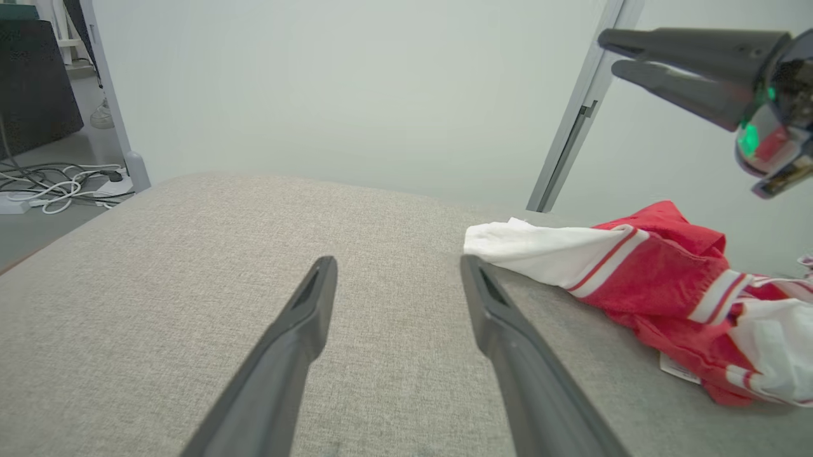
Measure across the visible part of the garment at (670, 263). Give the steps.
Real span ≈ 9.6 cm
Opposite edges: (632, 330), (693, 225)
Apparent span = √((693 − 632)² + (330 − 225)²) = 121 px
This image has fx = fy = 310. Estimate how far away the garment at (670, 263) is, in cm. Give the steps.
Depth = focal length × real span ÷ apparent span = 310 × 9.6 ÷ 121 = 24.6 cm
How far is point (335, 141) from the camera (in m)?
0.70
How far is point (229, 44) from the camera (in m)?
0.60
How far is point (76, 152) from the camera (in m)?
1.21
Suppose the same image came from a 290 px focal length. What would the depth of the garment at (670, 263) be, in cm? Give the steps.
Depth = focal length × real span ÷ apparent span = 290 × 9.6 ÷ 121 = 23.0 cm
